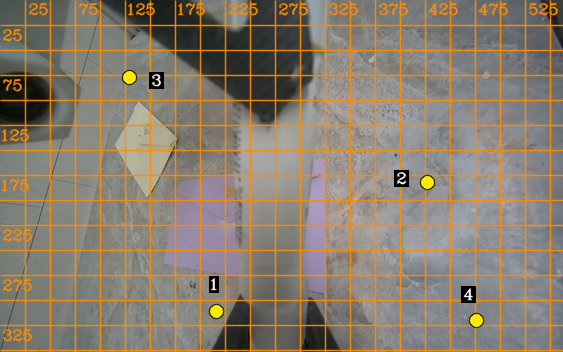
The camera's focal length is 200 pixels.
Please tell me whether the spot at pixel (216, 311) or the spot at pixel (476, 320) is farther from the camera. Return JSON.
{"result": "spot at pixel (216, 311)"}

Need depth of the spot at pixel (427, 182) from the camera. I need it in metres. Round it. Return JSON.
{"result_m": 0.14}

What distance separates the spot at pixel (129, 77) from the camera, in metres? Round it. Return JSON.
{"result_m": 0.52}

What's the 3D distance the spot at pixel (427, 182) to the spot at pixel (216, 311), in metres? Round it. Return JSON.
{"result_m": 0.23}

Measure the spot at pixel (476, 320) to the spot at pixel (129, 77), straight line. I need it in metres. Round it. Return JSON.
{"result_m": 0.72}

